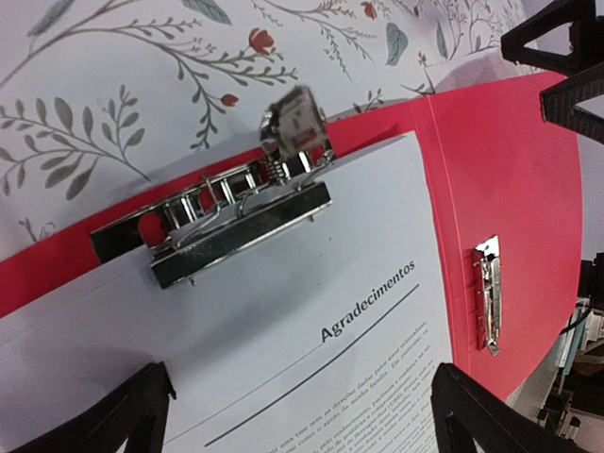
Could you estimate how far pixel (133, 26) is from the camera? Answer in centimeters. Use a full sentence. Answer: Looking through the camera, pixel (133, 26) is about 8.7 centimetres away.
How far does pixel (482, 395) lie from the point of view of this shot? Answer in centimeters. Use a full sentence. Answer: The camera is separated from pixel (482, 395) by 6.8 centimetres.
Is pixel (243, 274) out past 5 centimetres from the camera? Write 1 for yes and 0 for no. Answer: 1
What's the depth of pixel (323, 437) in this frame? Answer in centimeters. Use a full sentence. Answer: Pixel (323, 437) appears at a camera distance of 13.5 centimetres.
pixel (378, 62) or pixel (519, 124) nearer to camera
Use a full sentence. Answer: Between pixel (519, 124) and pixel (378, 62), the nearer to the camera turns out to be pixel (378, 62).
